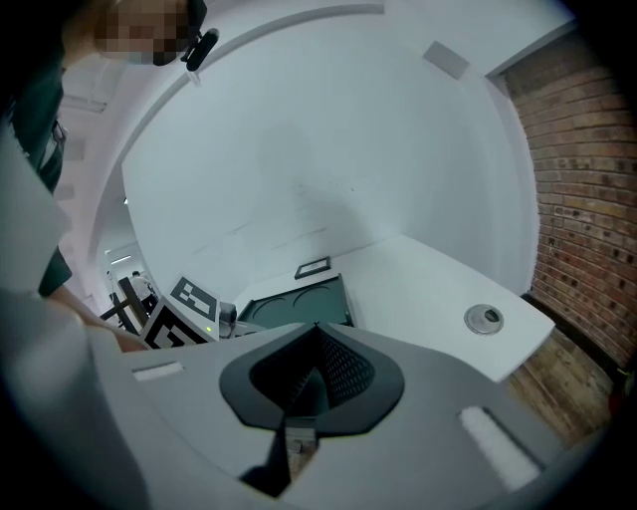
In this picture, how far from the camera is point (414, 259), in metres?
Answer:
0.392 m.
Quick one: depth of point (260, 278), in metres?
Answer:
0.715 m.
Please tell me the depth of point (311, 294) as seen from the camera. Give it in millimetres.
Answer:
312 mm.
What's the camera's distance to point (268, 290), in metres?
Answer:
0.585 m.
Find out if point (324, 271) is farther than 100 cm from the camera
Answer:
No.
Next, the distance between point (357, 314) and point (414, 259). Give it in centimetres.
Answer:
24.2 cm.
